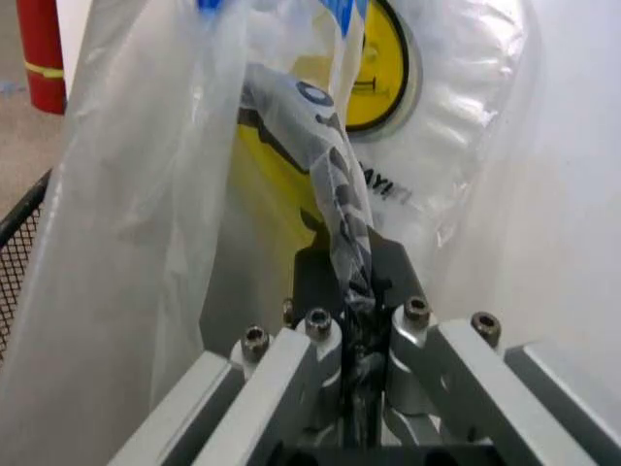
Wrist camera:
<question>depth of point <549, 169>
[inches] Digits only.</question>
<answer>12.1</answer>
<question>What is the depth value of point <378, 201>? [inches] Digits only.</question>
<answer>14.5</answer>
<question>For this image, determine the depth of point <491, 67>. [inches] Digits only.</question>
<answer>11.6</answer>
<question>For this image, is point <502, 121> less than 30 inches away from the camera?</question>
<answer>yes</answer>
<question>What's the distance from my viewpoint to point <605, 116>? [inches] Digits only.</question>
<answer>10.9</answer>
